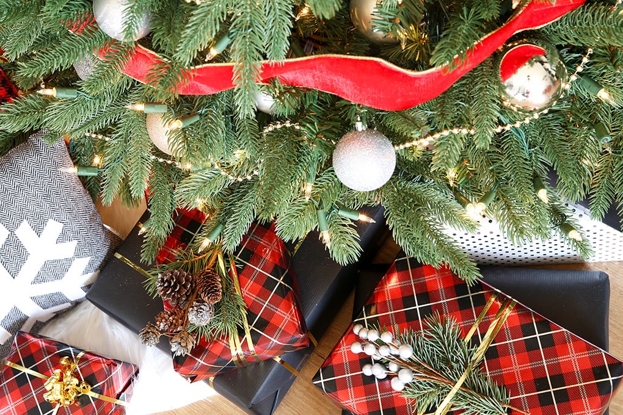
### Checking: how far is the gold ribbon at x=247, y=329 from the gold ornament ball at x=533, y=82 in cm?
The gold ribbon at x=247, y=329 and the gold ornament ball at x=533, y=82 sit about 45.2 cm from each other.

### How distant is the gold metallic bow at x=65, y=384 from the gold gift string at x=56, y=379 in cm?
Going straight from the gold gift string at x=56, y=379 to the gold metallic bow at x=65, y=384 covers 1.3 cm.

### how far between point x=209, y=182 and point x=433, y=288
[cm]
Between point x=209, y=182 and point x=433, y=288, the distance is 30.7 cm.

